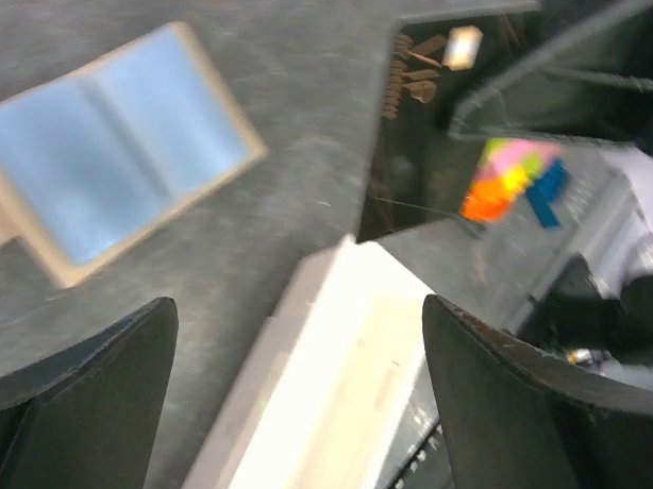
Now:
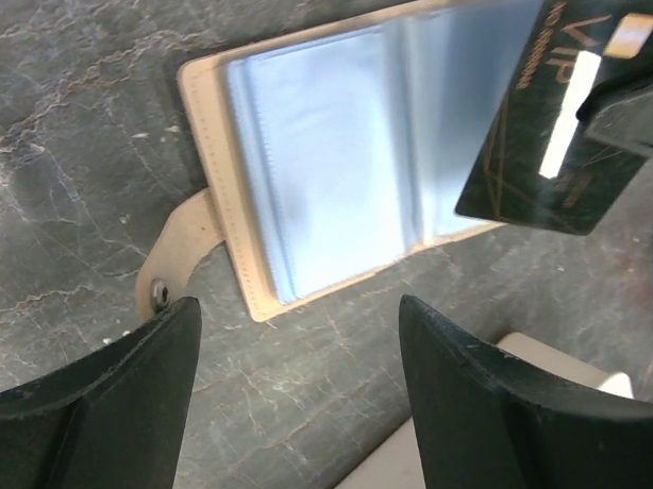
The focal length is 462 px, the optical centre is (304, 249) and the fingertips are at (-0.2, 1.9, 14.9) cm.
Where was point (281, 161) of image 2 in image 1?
[37, 174]
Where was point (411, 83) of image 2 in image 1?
[111, 108]
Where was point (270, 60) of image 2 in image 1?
out of view
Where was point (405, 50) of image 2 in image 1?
[99, 91]
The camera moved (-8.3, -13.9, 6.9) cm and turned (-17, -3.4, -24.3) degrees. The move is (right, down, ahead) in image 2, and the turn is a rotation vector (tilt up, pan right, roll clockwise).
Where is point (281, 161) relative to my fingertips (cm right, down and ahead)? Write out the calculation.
Match in image 1: (37, 174)
Lens distortion: small
Corrected for the turn = (37, 174) rotated by (17, 3.4, 24.3) degrees = (129, -84)
Disparity in y = -84 - 161 = -245 px
Pixels from centre = -84 - 249 = -333 px
Depth = (focal length * move down - pixels from centre * move ahead) / disparity = (462 * (-13.9) - (-333) * 6.9) / (-245) = (-6421.8 - (-2297.7)) / (-245) = -4124.1 / (-245) = 16.8 cm
Right of the camera = (x - centre x) * depth / focal length = (281 - 304) * 16.8 / 462 = -0.8 cm
Down from the camera = (y - centre y) * depth / focal length = (161 - 249) * 16.8 / 462 = -3.2 cm
From the fingertips = (right, down, depth) - fingertips = (-0.8, -3.2, 16.8) - (-0.2, 1.9, 14.9) = (-0.6, -5.1, 1.9) cm
Between the fingers? no
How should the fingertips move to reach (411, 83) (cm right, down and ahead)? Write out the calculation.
Match in image 1: (111, 108)
Lens distortion: small
Corrected for the turn = (111, 108) rotated by (17, 3.4, 24.3) degrees = (228, -131)
Disparity in y = -131 - 83 = -214 px
Pixels from centre = -131 - 249 = -380 px
Depth = (focal length * move down - pixels from centre * move ahead) / disparity = (462 * (-13.9) - (-380) * 6.9) / (-214) = (-6421.8 - (-2622)) / (-214) = -3799.8 / (-214) = 17.8 cm
Right of the camera = (x - centre x) * depth / focal length = (411 - 304) * 17.8 / 462 = 4.1 cm
Down from the camera = (y - centre y) * depth / focal length = (83 - 249) * 17.8 / 462 = -6.4 cm
From the fingertips = (right, down, depth) - fingertips = (4.1, -6.4, 17.8) - (-0.2, 1.9, 14.9) = (4.3, -8.3, 2.9) cm
Between the fingers? no
